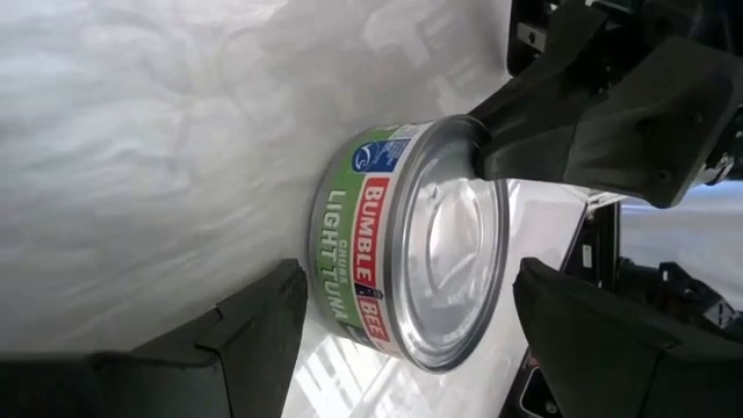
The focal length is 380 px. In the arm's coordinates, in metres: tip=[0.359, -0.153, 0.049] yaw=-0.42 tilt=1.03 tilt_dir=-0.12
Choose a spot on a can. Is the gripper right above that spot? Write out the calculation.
Can: pixel (409, 243)
Going straight down, the gripper lands at: (409, 278)
Offset right in the image ≈ -0.008 m
Offset up in the image ≈ 0.012 m
Image right, in the arm's axes = (cos(yaw), sin(yaw)) = (cos(-0.42), sin(-0.42)) = (0.913, -0.408)
Image up, in the arm's axes = (-sin(yaw), cos(yaw)) = (0.408, 0.913)
Move = offset right × image right + offset up × image up = -0.008 × (0.913, -0.408) + 0.012 × (0.408, 0.913) = (-0.002, 0.014) m
New position = tip + move = (0.359, -0.153) + (-0.002, 0.014) = (0.357, -0.139) m
Distance to move = √((-0.002)² + 0.014²) = 0.014 m
Lined up (within 0.02 m)? 0.014 < 0.02, so yes
